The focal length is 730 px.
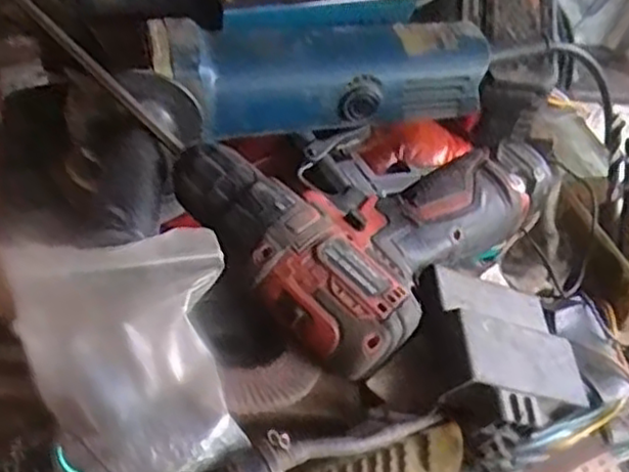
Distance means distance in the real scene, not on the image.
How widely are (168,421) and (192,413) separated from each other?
0.036 ft

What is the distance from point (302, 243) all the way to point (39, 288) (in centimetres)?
12.4

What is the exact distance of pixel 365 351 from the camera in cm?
33.8

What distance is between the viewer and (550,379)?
0.354 metres

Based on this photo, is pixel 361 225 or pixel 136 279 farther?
pixel 361 225

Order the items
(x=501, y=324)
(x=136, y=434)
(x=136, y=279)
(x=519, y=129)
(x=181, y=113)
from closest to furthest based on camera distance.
(x=136, y=434), (x=136, y=279), (x=501, y=324), (x=181, y=113), (x=519, y=129)

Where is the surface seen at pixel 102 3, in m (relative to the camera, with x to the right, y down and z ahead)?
(-0.182, -0.199, 0.630)

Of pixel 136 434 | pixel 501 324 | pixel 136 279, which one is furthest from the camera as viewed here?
pixel 501 324

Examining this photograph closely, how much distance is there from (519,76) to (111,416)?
1.201ft

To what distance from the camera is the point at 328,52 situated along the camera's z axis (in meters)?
0.474

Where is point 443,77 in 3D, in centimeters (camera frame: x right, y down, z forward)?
(7.9, -9.8, 46.8)

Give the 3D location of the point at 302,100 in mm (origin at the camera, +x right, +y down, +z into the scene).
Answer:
(-8, -85, 470)

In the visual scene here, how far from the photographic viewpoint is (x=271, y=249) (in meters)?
0.349

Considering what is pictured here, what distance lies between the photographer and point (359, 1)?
19.69 inches

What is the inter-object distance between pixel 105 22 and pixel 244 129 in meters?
0.243

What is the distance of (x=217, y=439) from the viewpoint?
0.994ft

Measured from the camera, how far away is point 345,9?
0.502m

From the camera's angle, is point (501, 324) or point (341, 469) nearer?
point (341, 469)

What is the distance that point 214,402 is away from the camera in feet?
1.005

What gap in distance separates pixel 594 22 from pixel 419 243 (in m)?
1.874

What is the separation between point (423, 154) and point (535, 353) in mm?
192

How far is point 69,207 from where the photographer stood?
48.9 centimetres

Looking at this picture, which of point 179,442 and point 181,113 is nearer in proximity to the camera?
point 179,442
